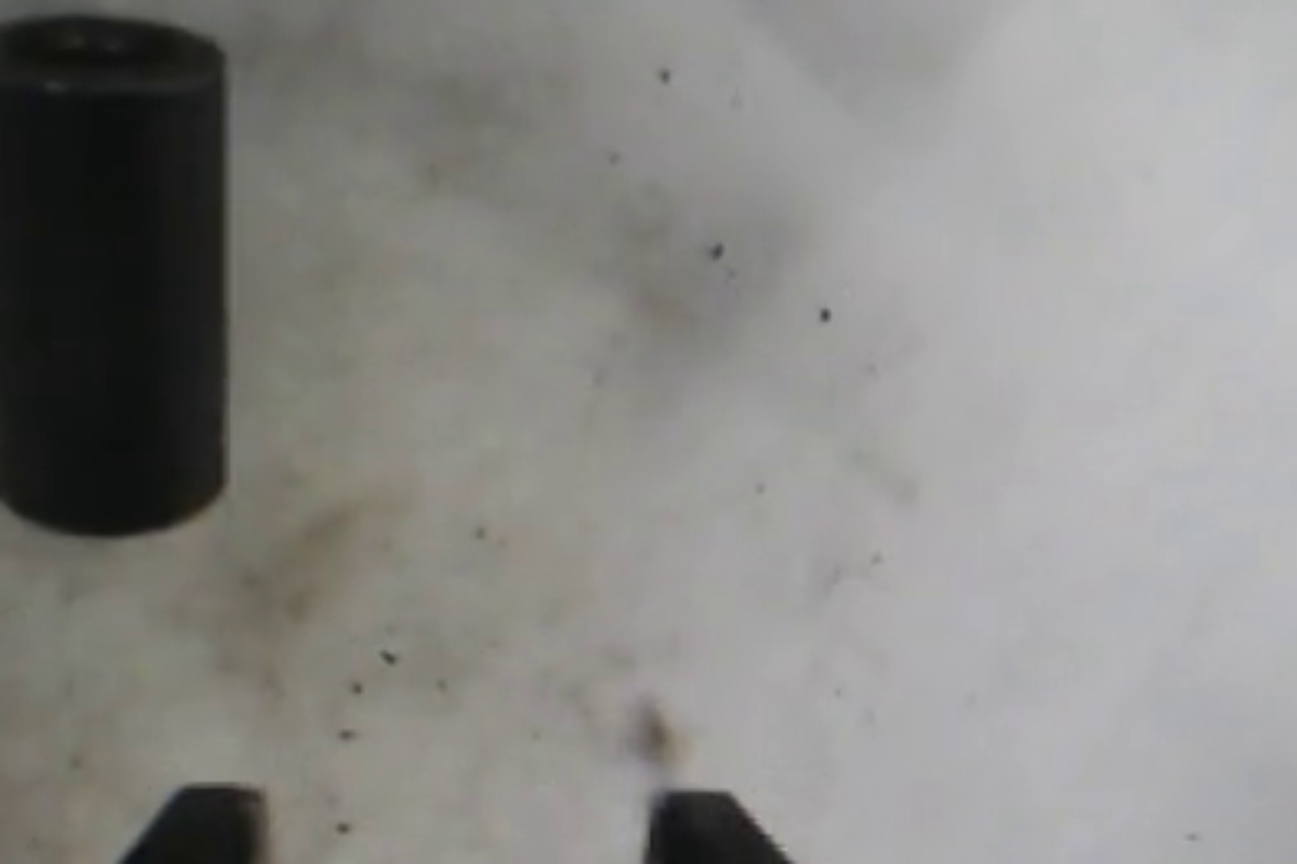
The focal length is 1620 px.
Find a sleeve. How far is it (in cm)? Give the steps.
Location: (90, 274)
Endpoints: (92, 17), (99, 533)
Apparent size = sqrt((99 - 92)**2 + (533 - 17)**2) = 516 px
True size ~ 3.7 cm
Depth = focal length * true size / apparent size = 1620 * 3.7 / 516 = 11.6 cm
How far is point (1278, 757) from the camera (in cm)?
27.5
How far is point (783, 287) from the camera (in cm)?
16.7
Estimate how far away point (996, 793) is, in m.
0.234
